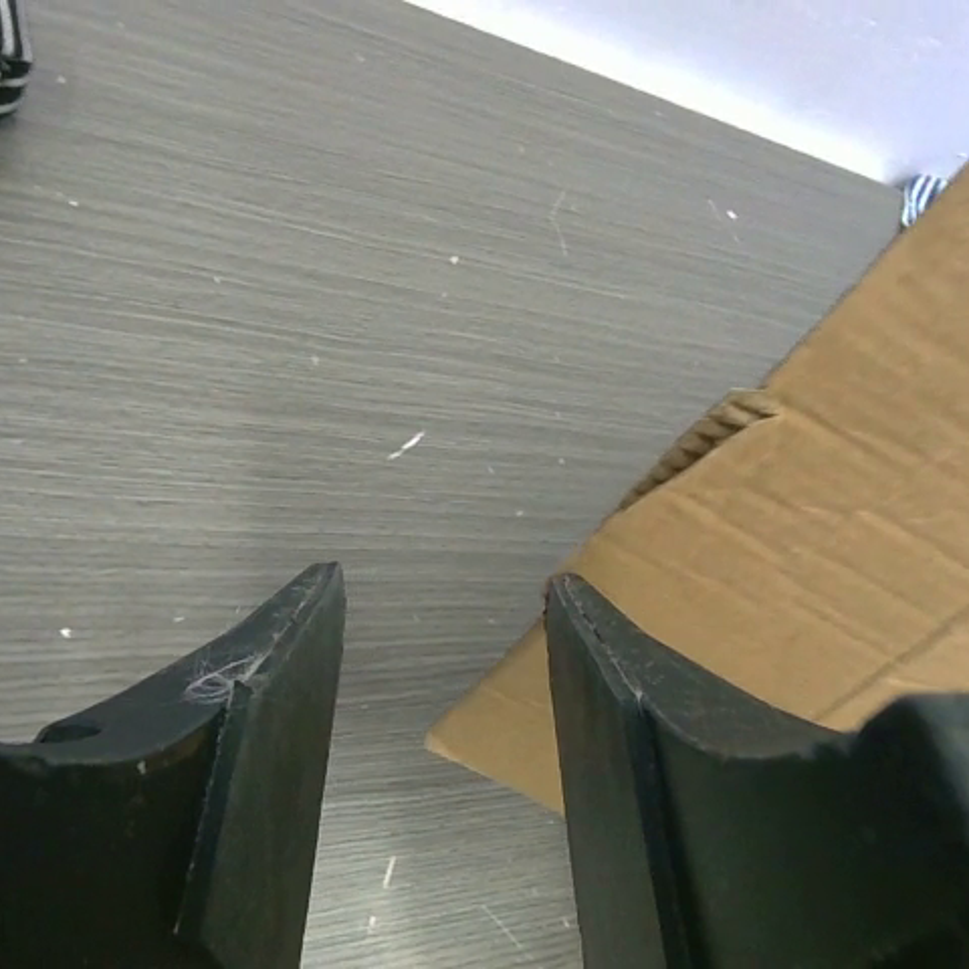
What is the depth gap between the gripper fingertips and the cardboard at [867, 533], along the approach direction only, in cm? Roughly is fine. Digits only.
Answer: 1
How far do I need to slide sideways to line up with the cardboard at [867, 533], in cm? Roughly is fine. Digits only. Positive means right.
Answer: +8
